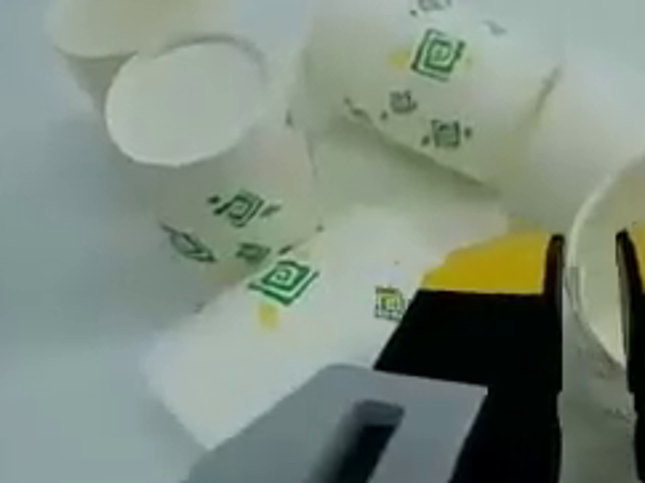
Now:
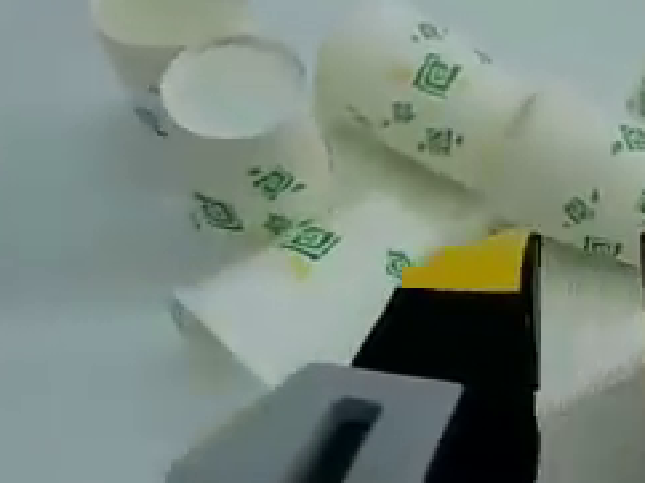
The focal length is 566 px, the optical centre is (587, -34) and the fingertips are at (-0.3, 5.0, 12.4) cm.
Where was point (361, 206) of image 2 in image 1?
[346, 226]
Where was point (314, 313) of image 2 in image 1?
[281, 368]
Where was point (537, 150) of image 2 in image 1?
[561, 136]
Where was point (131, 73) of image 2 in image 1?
[96, 87]
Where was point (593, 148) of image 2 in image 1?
[629, 132]
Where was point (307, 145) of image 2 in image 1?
[281, 158]
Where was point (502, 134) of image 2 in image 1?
[519, 119]
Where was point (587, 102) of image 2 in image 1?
[620, 73]
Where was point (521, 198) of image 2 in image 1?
[542, 193]
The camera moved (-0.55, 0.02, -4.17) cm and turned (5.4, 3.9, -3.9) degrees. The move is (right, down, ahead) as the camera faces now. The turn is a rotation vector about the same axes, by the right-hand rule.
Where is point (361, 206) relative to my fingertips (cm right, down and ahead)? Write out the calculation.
Match in image 1: (346, 226)
Lens distortion: large, but it mostly cancels out here
With the camera's turn undone = (346, 226) rotated by (-5.4, -3.9, 3.9) degrees = (265, 284)
Shift in x = 265 − 361 = -96 px
Pixels from centre = 265 − 587 = -322 px
Depth = (focal length × move right − pixels from centre × move ahead) / shift = (566 × (-0.55) − (-322) × (-4.17)) / (-96) = (-311.3 − 1342.74) / (-96) = -1654.04 / (-96) = 17.2 cm
Right of the camera ≈ -7.8 cm
Down from the camera ≈ 8.3 cm
Offset = (right, down, depth) − fingertips = (-7.8, 8.3, 17.2) − (-0.3, 5.0, 12.4) = (-7.5, 3.3, 4.8) cm
Would closing now pinch that exact spot? no
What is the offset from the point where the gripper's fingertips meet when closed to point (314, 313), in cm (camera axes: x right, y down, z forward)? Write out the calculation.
Match in image 1: (281, 368)
Lens distortion: too large to triangulate
Depth ≈ 11.6 cm
Right of the camera ≈ -7.2 cm
Down from the camera ≈ 9.1 cm
Offset = (right, down, depth) − fingertips = (-7.2, 9.1, 11.6) − (-0.3, 5.0, 12.4) = (-6.9, 4.1, -0.8) cm
Would closing now pinch that exact spot? no
